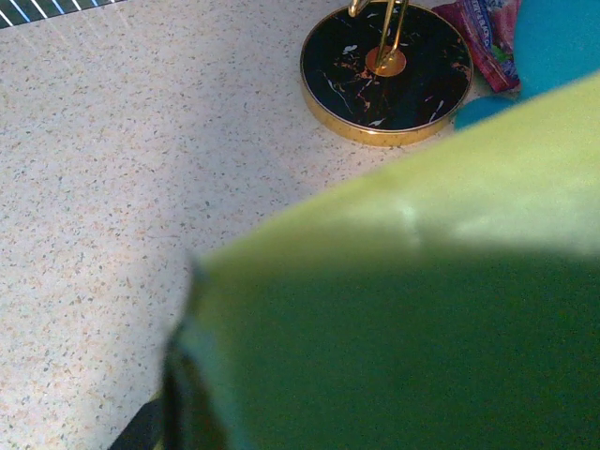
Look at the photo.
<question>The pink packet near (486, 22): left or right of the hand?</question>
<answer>right</answer>
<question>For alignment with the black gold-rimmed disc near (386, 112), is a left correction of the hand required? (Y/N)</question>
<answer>N</answer>
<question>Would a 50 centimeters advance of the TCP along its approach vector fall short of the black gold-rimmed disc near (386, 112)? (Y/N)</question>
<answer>N</answer>
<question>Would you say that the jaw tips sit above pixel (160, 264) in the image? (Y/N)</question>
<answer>N</answer>
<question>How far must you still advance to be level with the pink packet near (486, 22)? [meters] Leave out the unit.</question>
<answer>0.310</answer>
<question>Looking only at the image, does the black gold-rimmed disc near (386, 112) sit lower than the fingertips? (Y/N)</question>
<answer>N</answer>
